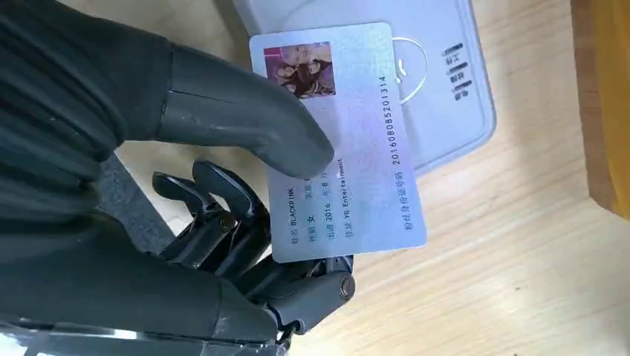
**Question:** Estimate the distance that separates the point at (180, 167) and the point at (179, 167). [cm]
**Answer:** 0.1 centimetres

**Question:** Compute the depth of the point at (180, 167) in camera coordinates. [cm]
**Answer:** 19.9 centimetres

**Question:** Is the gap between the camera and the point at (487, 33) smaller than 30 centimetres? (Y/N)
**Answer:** Y

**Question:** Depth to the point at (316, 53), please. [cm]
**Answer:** 14.6 centimetres

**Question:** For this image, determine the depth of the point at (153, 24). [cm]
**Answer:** 17.6 centimetres

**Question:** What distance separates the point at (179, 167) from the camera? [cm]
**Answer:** 19.9 centimetres

